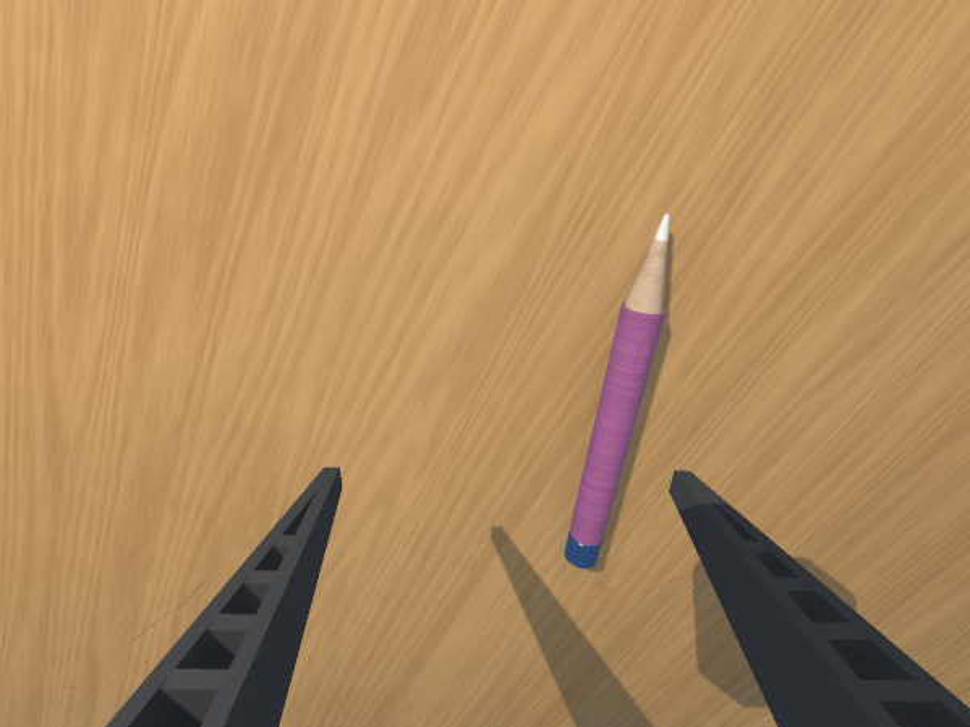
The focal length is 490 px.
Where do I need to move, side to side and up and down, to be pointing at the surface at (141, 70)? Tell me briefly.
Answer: Shift it 8.8 cm to the left and 7.7 cm up.
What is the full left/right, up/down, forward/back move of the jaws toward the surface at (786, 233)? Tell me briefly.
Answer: Estimate: 8.2 cm to the right, 3.8 cm up and 6.2 cm forward.
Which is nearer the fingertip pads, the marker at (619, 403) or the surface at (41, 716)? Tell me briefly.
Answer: I'd say the marker at (619, 403).
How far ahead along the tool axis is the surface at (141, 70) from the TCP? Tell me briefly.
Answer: 6.0 cm more.
